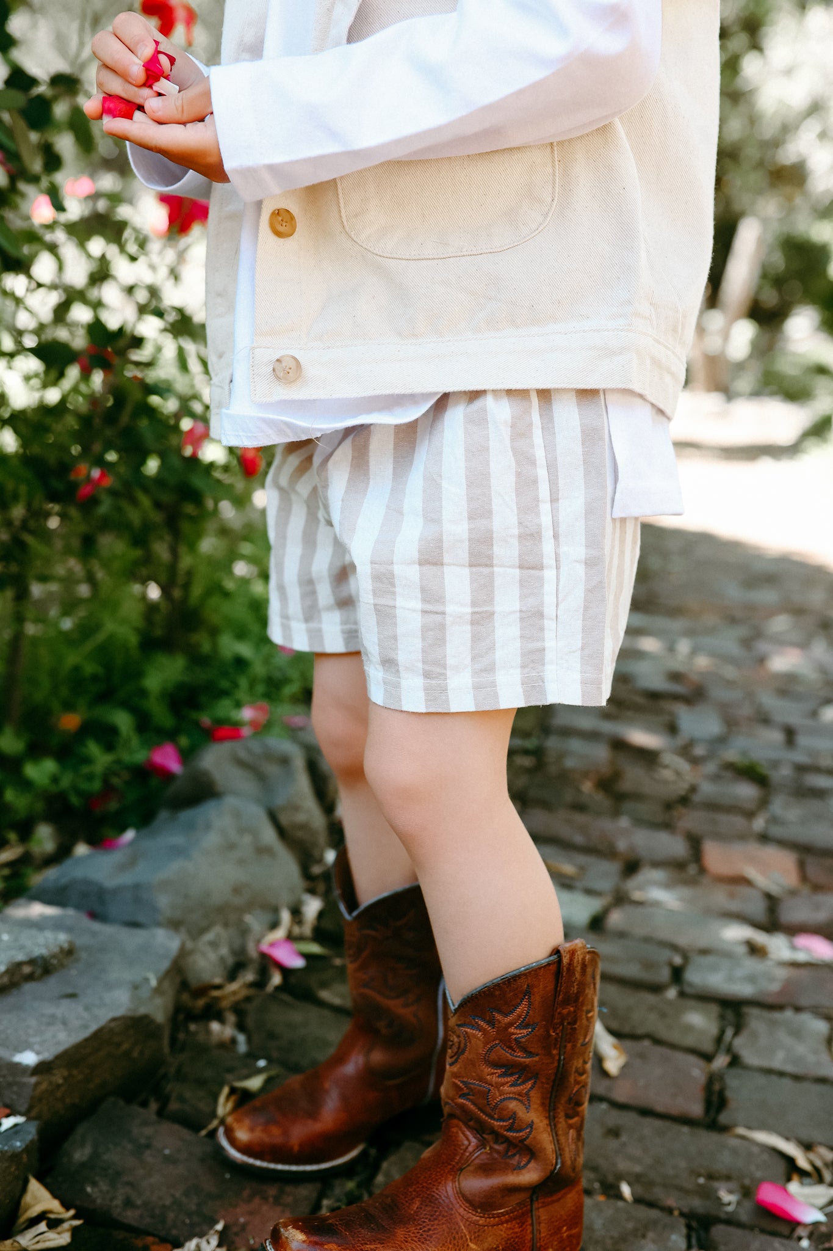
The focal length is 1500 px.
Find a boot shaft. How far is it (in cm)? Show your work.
Location: (525, 1075)
Edge pixels: (500, 1205), (562, 945)
Apparent size = sqrt((562 - 500)**2 + (1205 - 945)**2) = 267 px
Physical size ~ 15.2 cm
Depth = focal length * physical size / apparent size = 1500 * 15.2 / 267 = 85.4 cm
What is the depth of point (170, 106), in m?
0.75
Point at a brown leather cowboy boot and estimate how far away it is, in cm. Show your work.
Location: (365, 1051)
Edge pixels: (292, 1171), (422, 898)
Apparent size = sqrt((422 - 292)**2 + (1171 - 898)**2) = 302 px
Physical size ~ 19.5 cm
Depth = focal length * physical size / apparent size = 1500 * 19.5 / 302 = 96.9 cm
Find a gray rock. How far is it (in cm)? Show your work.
Location: (183, 871)
Edge pixels: (32, 893), (291, 856)
Apparent size = sqrt((291 - 32)**2 + (893 - 856)**2) = 262 px
Physical size ~ 20.7 cm
Depth = focal length * physical size / apparent size = 1500 * 20.7 / 262 = 118.5 cm
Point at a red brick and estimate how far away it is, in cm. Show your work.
Location: (656, 1081)
Edge pixels: (594, 1074), (705, 1086)
Apparent size = sqrt((705 - 594)**2 + (1086 - 1074)**2) = 112 px
Physical size ~ 8.1 cm
Depth = focal length * physical size / apparent size = 1500 * 8.1 / 112 = 108.5 cm
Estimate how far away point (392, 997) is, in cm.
96.7
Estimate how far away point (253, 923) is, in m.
1.20
